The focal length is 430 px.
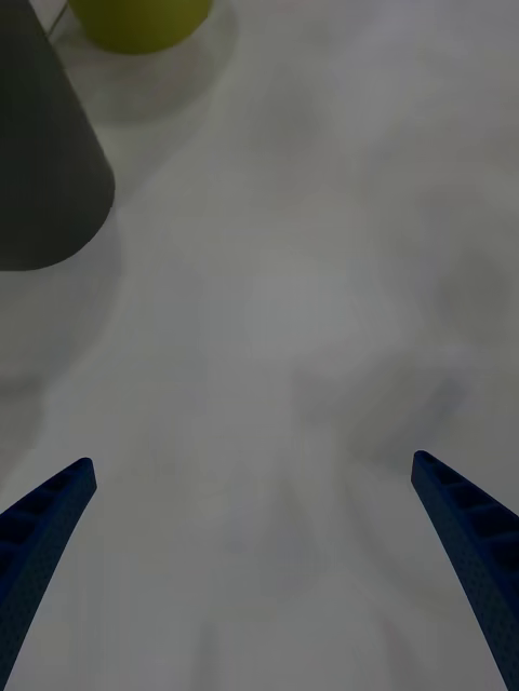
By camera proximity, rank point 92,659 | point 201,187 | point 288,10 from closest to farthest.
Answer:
point 92,659
point 201,187
point 288,10

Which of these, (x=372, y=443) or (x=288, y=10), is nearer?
(x=372, y=443)

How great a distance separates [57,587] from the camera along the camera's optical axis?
30.8 cm

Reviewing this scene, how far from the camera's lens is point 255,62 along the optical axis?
43.1 centimetres

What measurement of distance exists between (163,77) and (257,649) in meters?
0.520

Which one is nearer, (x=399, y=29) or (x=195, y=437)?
(x=195, y=437)

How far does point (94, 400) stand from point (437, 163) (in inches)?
14.04

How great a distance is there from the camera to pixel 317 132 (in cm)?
39.5

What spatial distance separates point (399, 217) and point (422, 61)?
6.93 inches

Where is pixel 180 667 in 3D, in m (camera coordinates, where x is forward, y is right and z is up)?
(0.284, -0.053, -0.216)

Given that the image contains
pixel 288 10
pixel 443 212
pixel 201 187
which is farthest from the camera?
pixel 288 10

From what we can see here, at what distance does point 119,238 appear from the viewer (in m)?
0.387

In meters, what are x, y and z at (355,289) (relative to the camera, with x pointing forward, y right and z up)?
(0.345, 0.079, 0.047)

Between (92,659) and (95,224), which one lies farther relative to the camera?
(95,224)

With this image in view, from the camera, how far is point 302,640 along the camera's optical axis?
28.0cm

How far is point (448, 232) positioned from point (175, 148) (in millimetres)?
264

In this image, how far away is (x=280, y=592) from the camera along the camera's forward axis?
289 millimetres

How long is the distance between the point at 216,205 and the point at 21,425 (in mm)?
252

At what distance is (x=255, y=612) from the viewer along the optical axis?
0.287 meters

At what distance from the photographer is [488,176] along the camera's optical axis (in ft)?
1.186

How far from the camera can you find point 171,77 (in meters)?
0.439

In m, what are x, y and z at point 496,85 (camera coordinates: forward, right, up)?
(0.387, 0.220, 0.241)

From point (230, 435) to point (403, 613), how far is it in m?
0.166
